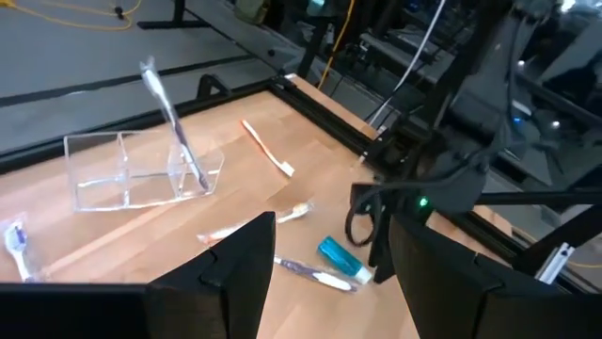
Operator: up or down, end-effector frame, gripper line to the toothbrush @ (15,236), how far
[1] down by 12.7 centimeters
[2] up by 12.7 centimeters
Robot: 1
Operator: what's the side-to-side gap from the fingers to the toothbrush @ (15,236)
[1] left by 33.3 centimeters
[2] right by 33.3 centimeters
Robot: 1
Operator: Where's the blue bottle @ (341,259) relative to the claw, left or right?
[1] right
[2] left
Robot: 1
Operator: If I want the jaws centered on the blue bottle @ (341,259) vertically in the wrist view, how far up or down do I go?
[1] down by 23.4 centimeters
[2] up by 23.4 centimeters
Robot: 1
Operator: After a 20 centimeters push forward along its pointing axis, is the end effector still shy of the blue bottle @ (341,259)?
[1] Yes
[2] No
Robot: 1
Operator: The toothbrush @ (15,236) is how far from the camera?
[1] 33.7 centimeters
[2] 127.0 centimeters
[3] 17.3 centimeters
[4] 65.4 centimeters
Robot: 1
